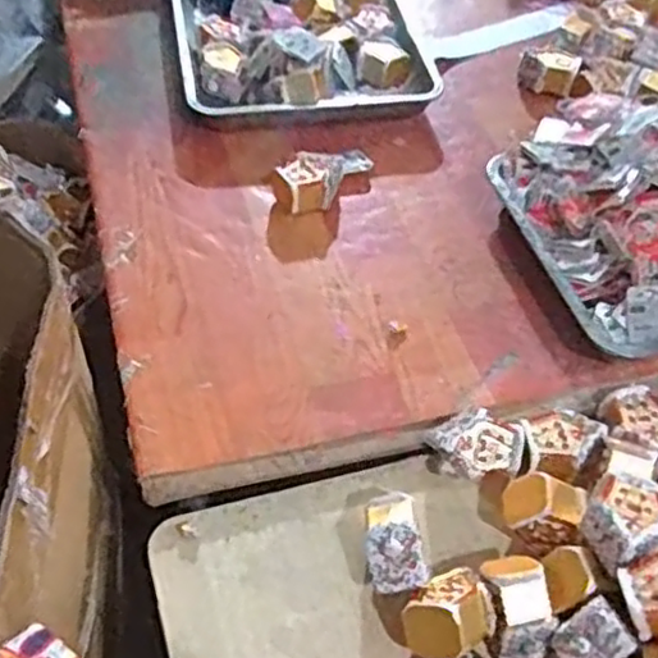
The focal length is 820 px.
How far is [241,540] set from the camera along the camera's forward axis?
2.404 feet

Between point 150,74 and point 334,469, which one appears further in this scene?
point 150,74

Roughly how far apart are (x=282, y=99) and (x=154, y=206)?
22.9 centimetres

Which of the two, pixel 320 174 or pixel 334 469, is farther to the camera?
pixel 320 174

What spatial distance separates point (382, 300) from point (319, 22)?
507mm

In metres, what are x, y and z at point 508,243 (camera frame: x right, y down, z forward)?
(0.214, -0.099, 0.986)

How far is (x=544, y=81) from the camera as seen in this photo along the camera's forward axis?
1189 millimetres

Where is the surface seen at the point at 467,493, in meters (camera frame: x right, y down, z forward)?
(0.135, 0.160, 0.785)

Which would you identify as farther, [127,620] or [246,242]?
[246,242]

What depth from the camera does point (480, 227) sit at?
1006mm

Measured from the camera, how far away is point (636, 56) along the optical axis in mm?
1187

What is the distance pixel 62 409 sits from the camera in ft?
2.239

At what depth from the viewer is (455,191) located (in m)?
1.053

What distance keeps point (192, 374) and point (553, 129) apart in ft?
1.777

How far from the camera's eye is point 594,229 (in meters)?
0.931

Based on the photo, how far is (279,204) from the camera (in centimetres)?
101.3

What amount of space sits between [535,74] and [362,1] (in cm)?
28.7

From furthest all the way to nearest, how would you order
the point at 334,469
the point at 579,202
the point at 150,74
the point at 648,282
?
the point at 150,74, the point at 579,202, the point at 648,282, the point at 334,469

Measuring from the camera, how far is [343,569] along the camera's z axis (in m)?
0.723

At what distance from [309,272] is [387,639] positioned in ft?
1.396

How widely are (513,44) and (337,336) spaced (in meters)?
0.655

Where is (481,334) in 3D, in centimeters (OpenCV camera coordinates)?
(16.5, 0.8, 88.5)

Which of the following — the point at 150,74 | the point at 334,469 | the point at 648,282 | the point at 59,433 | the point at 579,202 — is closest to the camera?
the point at 59,433
